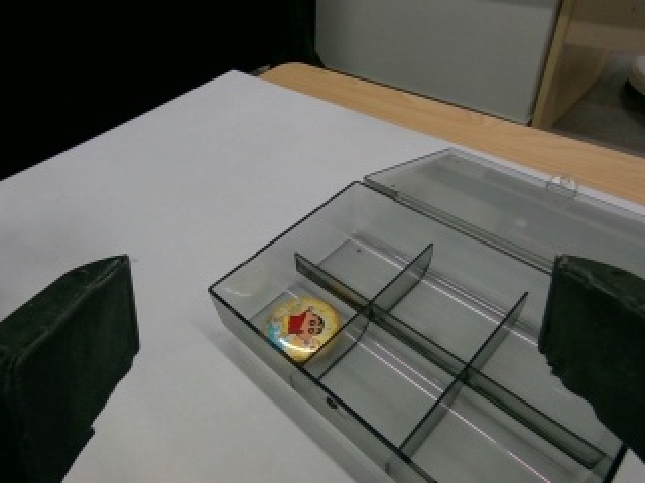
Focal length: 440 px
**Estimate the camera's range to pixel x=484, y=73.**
1401 millimetres

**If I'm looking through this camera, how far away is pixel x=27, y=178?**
411 millimetres

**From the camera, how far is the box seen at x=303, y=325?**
254 millimetres

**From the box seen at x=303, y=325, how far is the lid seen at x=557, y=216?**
198 millimetres

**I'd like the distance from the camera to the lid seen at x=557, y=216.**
317 millimetres

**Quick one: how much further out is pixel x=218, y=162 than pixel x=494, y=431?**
196 millimetres

